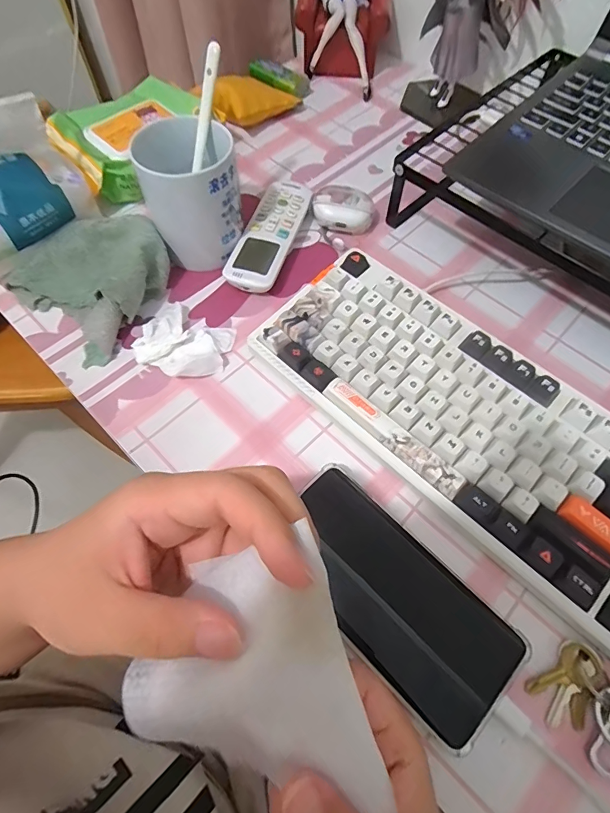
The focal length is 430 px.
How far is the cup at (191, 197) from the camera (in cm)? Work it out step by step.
Edge pixels: (178, 116), (199, 272)
Physical span across the line of sight ≈ 13.9 cm
Span in the image = √((199 − 178)² + (272 − 116)²) = 157 px
Distance = focal length × physical span ÷ span in the image = 430 × 13.9 ÷ 157 = 38.1 cm
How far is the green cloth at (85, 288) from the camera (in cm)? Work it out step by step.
Edge pixels: (39, 310), (137, 213)
Physical span across the line of sight ≈ 12.1 cm
Span in the image = √((137 − 39)² + (310 − 213)²) = 138 px
Distance = focal length × physical span ÷ span in the image = 430 × 12.1 ÷ 138 = 37.7 cm
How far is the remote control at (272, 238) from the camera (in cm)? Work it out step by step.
Edge pixels: (299, 184), (241, 290)
Physical span across the line of sight ≈ 11.6 cm
Span in the image = √((299 − 241)² + (290 − 184)²) = 121 px
Distance = focal length × physical span ÷ span in the image = 430 × 11.6 ÷ 121 = 41.2 cm
